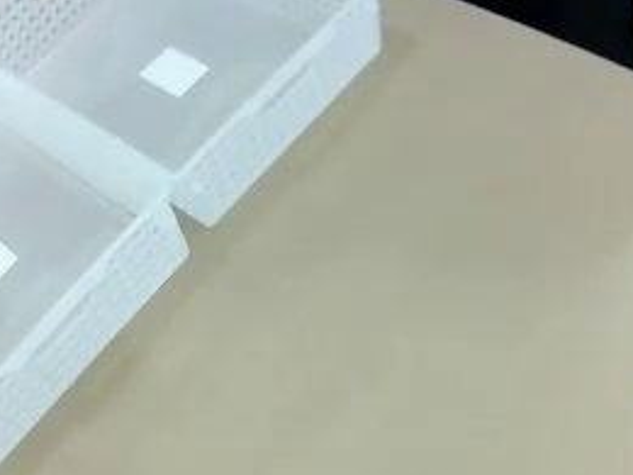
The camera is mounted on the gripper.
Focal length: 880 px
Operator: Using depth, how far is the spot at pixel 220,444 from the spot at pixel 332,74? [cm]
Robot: Around 26 cm.
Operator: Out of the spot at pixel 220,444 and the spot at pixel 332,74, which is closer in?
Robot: The spot at pixel 220,444.
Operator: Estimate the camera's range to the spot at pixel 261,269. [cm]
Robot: Around 57 cm.
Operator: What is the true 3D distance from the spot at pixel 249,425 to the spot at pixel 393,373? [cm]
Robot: Around 9 cm.
